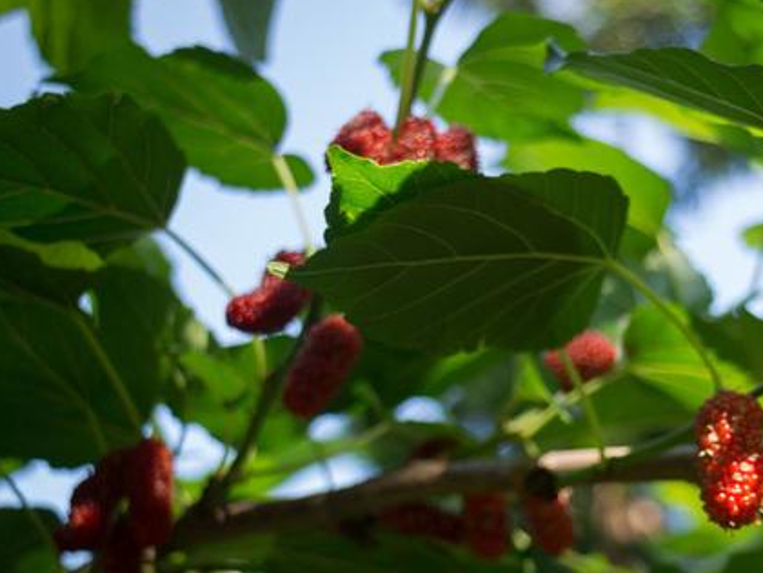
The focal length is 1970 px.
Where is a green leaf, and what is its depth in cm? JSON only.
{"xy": [478, 262], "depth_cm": 34.3}
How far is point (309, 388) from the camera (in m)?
0.366
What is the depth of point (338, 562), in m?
0.425
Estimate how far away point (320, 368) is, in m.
0.367
